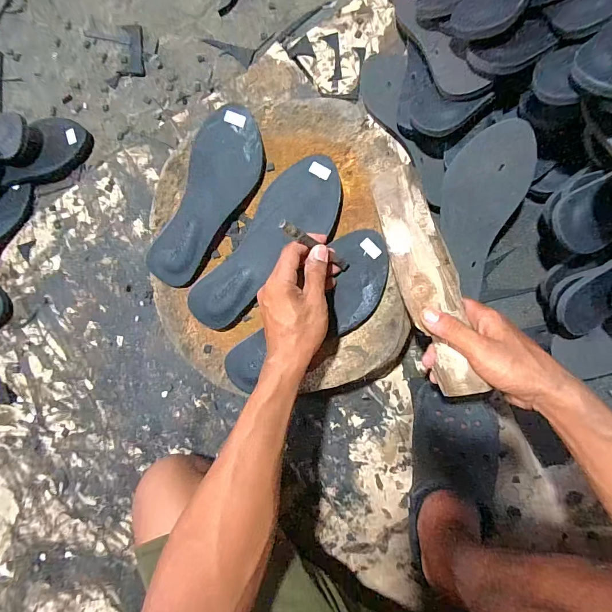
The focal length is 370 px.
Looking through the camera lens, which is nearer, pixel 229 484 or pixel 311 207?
pixel 229 484

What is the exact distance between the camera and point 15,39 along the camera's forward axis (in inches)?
23.24

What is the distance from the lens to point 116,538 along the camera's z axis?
57.0cm

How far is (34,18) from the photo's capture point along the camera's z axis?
58.5cm

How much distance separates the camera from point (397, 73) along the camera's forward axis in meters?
0.490

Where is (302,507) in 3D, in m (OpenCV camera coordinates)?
(-0.005, 0.291, 0.537)

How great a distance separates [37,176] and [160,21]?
0.980ft

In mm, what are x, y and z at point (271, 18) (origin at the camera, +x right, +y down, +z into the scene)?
(-49, -414, 536)

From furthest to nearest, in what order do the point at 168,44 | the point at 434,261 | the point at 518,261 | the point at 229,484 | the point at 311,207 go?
the point at 168,44 > the point at 518,261 > the point at 311,207 > the point at 434,261 > the point at 229,484

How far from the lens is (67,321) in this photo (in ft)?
1.900

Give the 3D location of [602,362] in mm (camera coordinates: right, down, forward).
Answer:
(357, 68, 449)

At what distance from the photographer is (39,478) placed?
1.898 feet

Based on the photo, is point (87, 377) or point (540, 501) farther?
point (87, 377)

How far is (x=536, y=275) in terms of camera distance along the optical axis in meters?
0.482

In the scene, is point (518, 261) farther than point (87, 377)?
No

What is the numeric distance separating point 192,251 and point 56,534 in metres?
0.502

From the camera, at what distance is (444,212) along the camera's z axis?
0.468 meters

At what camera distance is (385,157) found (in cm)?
43.6

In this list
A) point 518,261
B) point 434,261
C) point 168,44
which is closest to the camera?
point 434,261

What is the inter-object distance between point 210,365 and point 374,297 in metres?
0.224

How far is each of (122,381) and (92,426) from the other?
86 mm

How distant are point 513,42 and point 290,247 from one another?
31.1cm

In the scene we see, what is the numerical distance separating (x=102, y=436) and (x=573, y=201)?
693mm
